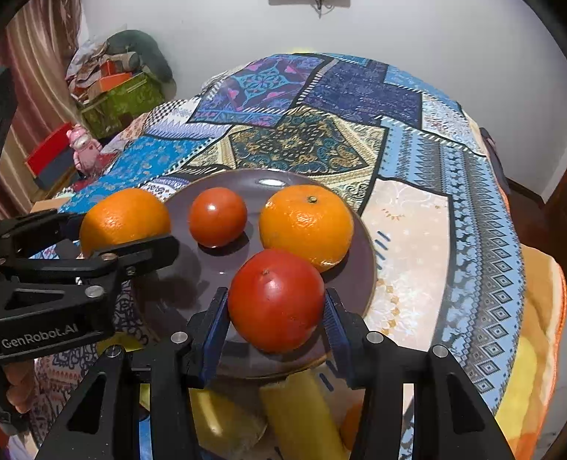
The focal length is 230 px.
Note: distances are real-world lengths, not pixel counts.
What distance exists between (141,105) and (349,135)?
4.726ft

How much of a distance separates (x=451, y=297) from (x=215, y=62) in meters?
1.51

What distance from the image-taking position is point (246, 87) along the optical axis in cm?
39.5

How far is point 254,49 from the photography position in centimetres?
98.2

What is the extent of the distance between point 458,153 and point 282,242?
30.4 cm

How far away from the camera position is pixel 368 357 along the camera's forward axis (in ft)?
0.22

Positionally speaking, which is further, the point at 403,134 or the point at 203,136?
the point at 203,136

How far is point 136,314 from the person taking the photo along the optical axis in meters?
0.14

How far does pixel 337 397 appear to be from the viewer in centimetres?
11.3

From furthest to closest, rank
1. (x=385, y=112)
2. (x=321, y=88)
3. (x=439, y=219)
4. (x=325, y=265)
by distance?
1. (x=321, y=88)
2. (x=385, y=112)
3. (x=439, y=219)
4. (x=325, y=265)

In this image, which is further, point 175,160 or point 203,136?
point 203,136

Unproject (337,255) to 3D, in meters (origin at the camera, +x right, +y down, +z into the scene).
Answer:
(0.036, 0.017, 0.148)

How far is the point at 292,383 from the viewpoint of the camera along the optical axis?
99mm

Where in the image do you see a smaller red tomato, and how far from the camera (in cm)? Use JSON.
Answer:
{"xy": [217, 216], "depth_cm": 16.0}

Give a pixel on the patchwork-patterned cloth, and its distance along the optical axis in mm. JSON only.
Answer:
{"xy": [411, 216], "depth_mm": 197}

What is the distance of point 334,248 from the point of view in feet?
0.47

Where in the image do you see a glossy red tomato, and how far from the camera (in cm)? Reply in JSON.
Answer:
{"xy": [276, 301], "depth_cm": 9.0}

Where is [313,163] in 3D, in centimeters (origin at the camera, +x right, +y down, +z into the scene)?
(3.4, -7.6, 25.1)

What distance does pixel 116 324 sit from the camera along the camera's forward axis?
0.436 ft

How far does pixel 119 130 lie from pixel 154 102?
0.32 metres
